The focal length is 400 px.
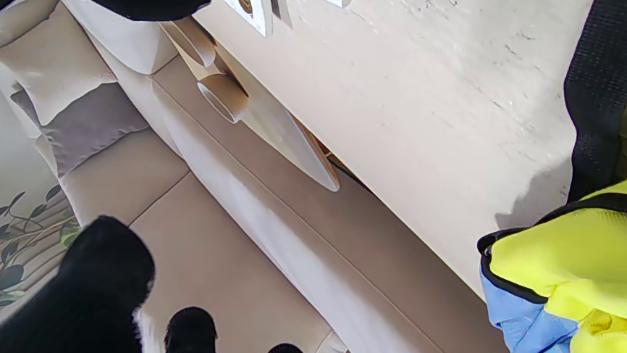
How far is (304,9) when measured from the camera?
35.1cm

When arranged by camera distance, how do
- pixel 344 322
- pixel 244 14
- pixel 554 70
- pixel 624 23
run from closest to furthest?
1. pixel 624 23
2. pixel 554 70
3. pixel 244 14
4. pixel 344 322

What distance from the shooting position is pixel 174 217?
63.4 centimetres

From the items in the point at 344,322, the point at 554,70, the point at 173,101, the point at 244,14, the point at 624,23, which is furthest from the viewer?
the point at 173,101

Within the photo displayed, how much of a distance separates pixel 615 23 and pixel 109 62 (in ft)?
2.86

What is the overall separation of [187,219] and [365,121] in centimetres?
36.5

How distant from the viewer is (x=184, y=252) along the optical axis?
600 mm

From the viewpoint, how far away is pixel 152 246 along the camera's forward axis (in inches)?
23.93

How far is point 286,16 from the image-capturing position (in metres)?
0.39

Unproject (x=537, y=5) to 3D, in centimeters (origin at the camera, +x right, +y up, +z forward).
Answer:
(9.4, 7.1, 17.4)

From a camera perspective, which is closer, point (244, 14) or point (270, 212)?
point (244, 14)

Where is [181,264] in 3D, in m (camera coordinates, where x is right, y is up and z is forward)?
(-0.202, -0.135, 0.589)

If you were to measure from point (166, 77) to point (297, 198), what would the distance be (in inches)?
15.16

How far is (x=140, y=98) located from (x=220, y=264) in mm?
394

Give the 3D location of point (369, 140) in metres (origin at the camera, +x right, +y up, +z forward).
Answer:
(0.059, 0.036, 0.424)

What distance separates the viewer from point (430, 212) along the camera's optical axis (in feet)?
1.34

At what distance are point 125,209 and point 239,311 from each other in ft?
0.87

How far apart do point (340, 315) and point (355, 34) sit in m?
0.37

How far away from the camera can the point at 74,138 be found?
759 millimetres

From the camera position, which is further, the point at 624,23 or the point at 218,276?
the point at 218,276

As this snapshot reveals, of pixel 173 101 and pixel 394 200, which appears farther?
pixel 173 101

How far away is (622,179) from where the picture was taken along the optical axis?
0.19 m

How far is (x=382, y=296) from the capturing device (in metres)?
0.51
